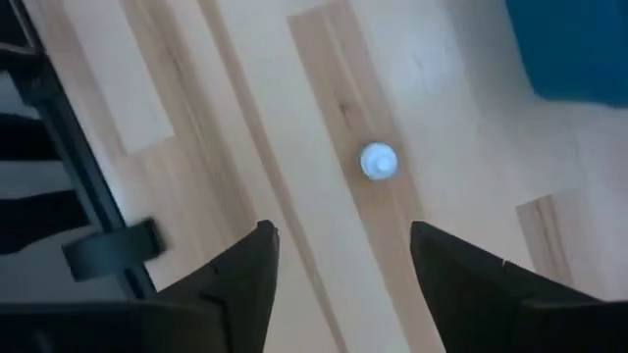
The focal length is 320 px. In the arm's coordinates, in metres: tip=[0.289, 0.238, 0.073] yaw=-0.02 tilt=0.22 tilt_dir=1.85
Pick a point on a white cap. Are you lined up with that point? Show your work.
White cap: pixel (378, 158)
Going straight down, the gripper lands at: (342, 187)
Error right in the image ~ 0.017 m
Error up in the image ~ 0.021 m
Image right, in the arm's axes = (cos(yaw), sin(yaw)) = (cos(-0.02), sin(-0.02)) = (1.000, -0.020)
Image up, in the arm's axes = (-sin(yaw), cos(yaw)) = (0.020, 1.000)
Move = error right * image right + error up * image up = 0.017 * (1.000, -0.020) + 0.021 * (0.020, 1.000) = (0.017, 0.021) m
Target = tip + move = (0.289, 0.238) + (0.017, 0.021) = (0.306, 0.259) m
Length of the move = sqrt(0.017**2 + 0.021**2) = 0.027 m
Lined up (within 0.02 m)? 0.027 >= 0.02, so no
